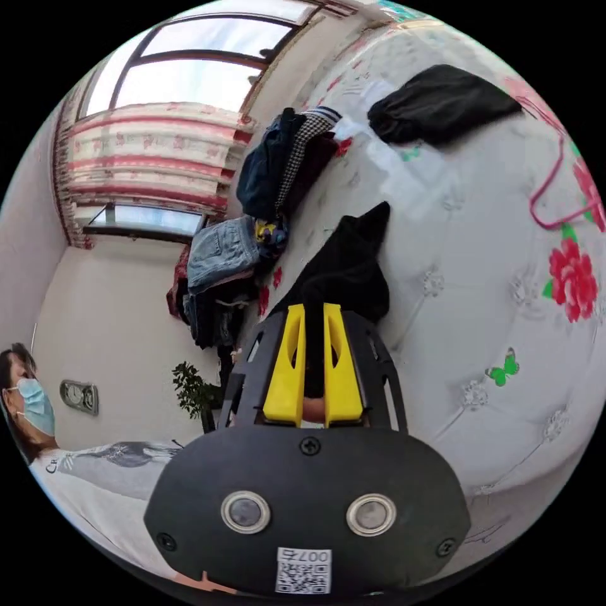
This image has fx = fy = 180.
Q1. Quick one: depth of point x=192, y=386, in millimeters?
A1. 1327mm.

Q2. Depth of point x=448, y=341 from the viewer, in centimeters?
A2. 19.2cm.

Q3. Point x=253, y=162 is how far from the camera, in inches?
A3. 21.1in.

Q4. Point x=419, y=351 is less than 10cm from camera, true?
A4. No.

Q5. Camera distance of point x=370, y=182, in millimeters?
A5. 340mm.

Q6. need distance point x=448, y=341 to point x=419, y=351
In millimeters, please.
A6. 48mm.

